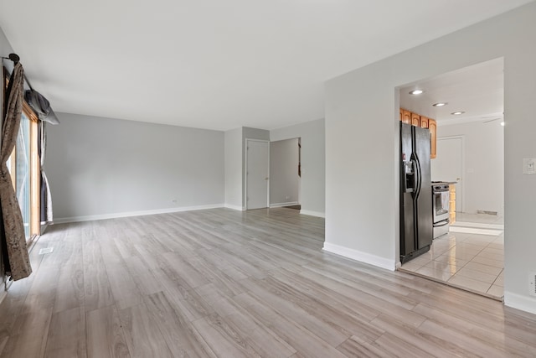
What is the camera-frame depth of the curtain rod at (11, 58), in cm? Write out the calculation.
Edge pixels: (3, 56), (18, 62)
Real size parallel to the image plane ≈ 16.2 cm
Apparent size = √((18 - 3)² + (62 - 56)²) = 16 px
Focal length ≈ 230 px
Distance from the camera = focal length × real size / apparent size = 230 × 16.2 / 16 = 232.9 cm
